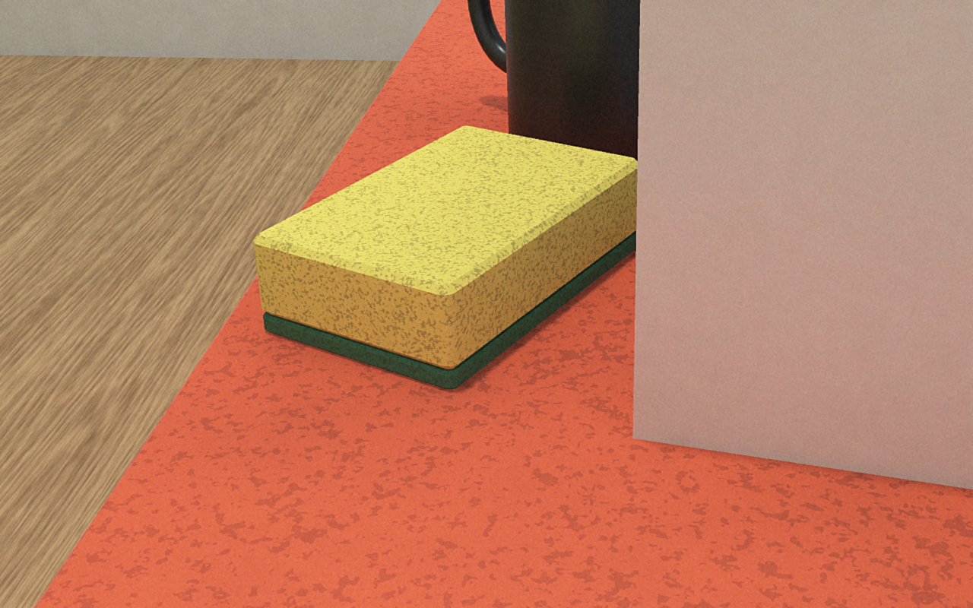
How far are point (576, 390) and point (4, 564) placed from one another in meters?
1.230

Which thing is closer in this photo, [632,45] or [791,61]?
[791,61]

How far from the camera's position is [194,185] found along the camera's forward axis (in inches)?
94.73

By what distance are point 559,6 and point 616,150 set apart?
0.060 meters

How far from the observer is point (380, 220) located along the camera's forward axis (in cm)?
39.3

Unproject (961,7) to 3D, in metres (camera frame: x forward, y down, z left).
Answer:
(0.267, -0.061, -0.097)

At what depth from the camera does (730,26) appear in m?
0.284

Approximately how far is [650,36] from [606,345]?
0.388 feet

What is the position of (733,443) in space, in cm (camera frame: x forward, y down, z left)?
(33.1, 3.5, -6.2)

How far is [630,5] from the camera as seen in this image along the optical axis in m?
0.480

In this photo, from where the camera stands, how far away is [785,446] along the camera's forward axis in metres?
0.327

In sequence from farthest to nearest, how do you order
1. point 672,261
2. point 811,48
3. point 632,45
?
point 632,45, point 672,261, point 811,48

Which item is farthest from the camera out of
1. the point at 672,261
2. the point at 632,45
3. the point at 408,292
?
the point at 632,45

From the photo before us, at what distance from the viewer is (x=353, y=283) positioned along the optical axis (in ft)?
1.209

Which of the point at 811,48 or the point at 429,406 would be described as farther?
the point at 429,406

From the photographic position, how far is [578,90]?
0.496 m

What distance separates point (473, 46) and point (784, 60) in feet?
1.300

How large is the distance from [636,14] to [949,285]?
8.66 inches

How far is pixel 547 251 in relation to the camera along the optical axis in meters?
0.390

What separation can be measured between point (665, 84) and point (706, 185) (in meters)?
0.026

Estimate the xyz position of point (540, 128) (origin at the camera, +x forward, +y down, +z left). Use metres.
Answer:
(0.512, -0.069, -0.021)

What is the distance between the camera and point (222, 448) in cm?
34.3
